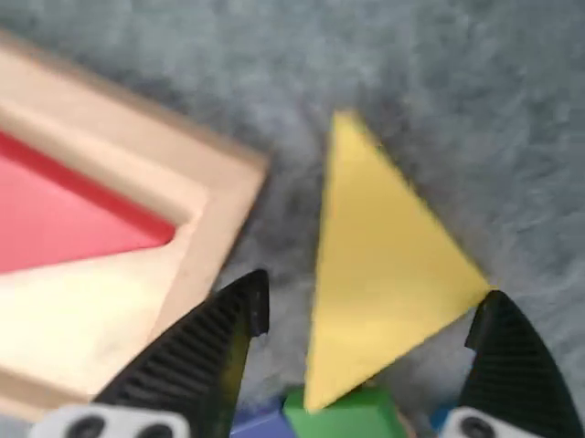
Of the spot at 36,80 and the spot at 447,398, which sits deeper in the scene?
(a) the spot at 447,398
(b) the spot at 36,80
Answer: a
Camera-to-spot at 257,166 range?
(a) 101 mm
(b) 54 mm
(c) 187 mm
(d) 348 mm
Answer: a
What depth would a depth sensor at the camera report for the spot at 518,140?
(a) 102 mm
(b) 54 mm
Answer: a
